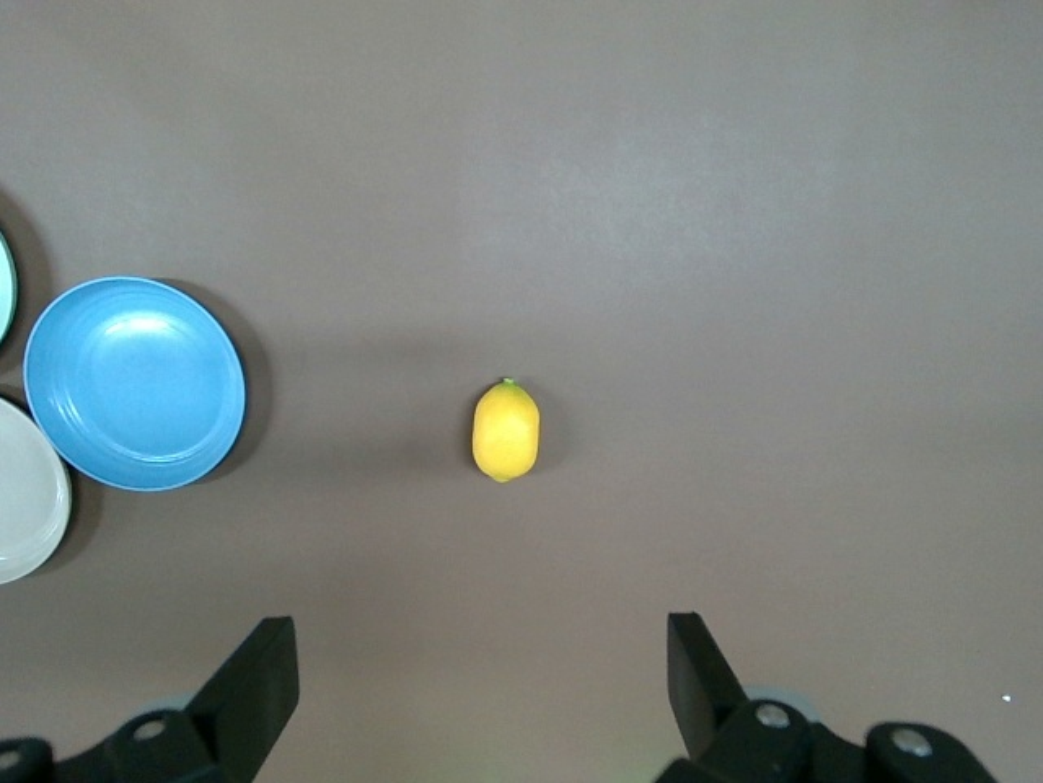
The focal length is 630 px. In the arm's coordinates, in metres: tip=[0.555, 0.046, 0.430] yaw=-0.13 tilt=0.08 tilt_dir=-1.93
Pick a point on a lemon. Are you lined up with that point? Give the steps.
Lemon: pixel (506, 441)
Spot straight below the gripper: (517, 368)
Offset right in the image ≈ -0.009 m
Offset up in the image ≈ -0.053 m
Image right, in the arm's axes = (cos(yaw), sin(yaw)) = (cos(-0.13), sin(-0.13)) = (0.992, -0.130)
Image up, in the arm's axes = (-sin(yaw), cos(yaw)) = (0.130, 0.992)
Move = offset right × image right + offset up × image up = -0.009 × (0.992, -0.130) + (-0.053) × (0.130, 0.992) = (-0.016, -0.051) m
Goal = tip + move = (0.555, 0.046) + (-0.016, -0.051) = (0.539, -0.005) m
Distance to move = √((-0.016)² + (-0.051)²) = 0.053 m
Lined up (within 0.02 m)? 0.053 ≥ 0.02, so no
